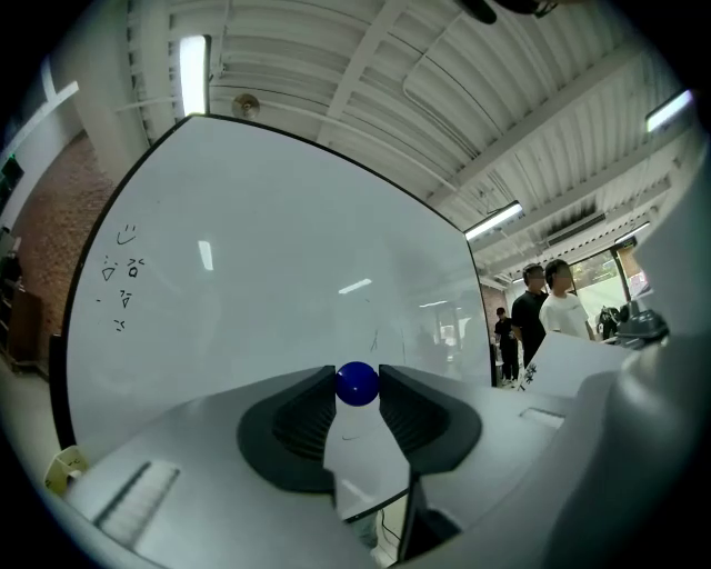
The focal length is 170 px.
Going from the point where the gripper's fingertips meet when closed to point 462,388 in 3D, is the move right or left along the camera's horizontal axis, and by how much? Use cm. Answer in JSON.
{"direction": "right", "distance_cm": 3.8}

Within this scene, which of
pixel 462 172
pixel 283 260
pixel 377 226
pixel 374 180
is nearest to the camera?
pixel 283 260

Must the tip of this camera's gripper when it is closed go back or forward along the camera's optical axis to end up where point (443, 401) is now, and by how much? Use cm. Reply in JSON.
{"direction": "back", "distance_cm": 5.8}

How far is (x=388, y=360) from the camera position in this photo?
11.85 inches

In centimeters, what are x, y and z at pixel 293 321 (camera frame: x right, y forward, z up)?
(-8.9, 23.4, -5.5)

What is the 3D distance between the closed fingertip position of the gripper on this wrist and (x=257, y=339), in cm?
16.6

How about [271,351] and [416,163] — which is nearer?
[271,351]

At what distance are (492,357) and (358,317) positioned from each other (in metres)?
0.70

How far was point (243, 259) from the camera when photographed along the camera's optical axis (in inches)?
8.62

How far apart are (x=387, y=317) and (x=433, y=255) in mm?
306

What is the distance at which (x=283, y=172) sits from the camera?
298mm

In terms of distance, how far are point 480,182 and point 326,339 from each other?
2489 mm

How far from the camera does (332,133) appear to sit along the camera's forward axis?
121.6 centimetres

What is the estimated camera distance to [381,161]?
1.51 meters

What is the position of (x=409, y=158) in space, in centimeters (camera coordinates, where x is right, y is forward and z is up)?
(48.4, 124.0, 111.4)

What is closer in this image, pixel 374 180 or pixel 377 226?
pixel 377 226

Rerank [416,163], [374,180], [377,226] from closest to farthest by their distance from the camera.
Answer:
[377,226], [374,180], [416,163]

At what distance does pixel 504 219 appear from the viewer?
1602 mm

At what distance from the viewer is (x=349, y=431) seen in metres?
0.22

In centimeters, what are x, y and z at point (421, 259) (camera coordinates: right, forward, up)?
(19.2, 45.8, 7.1)

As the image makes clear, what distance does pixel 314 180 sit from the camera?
33.5 cm

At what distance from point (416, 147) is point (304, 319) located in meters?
1.89

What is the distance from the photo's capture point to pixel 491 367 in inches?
22.06

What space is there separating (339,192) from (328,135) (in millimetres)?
1349

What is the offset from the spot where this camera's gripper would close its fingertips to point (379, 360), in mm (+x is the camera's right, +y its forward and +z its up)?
(38, 181, -87)

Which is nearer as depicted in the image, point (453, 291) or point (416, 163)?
point (453, 291)

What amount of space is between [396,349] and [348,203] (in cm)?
33.5
